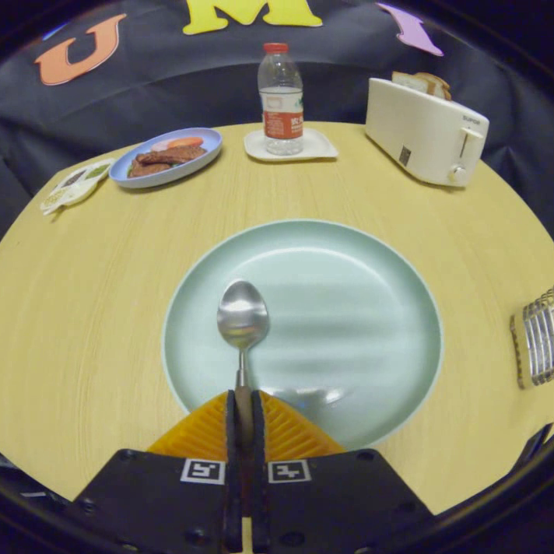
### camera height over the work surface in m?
The lens's height over the work surface is 0.184 m.

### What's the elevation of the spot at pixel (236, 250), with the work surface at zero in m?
Measured up from the work surface, the spot at pixel (236, 250) is at 0.018 m.

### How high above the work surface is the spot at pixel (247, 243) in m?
Measured up from the work surface, the spot at pixel (247, 243) is at 0.019 m.

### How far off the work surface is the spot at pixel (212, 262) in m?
The spot at pixel (212, 262) is 0.022 m above the work surface.

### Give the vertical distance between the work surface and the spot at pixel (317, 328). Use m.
Relative to the work surface, the height of the spot at pixel (317, 328) is 0.000 m.

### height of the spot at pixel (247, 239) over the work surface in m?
Measured up from the work surface, the spot at pixel (247, 239) is at 0.022 m.

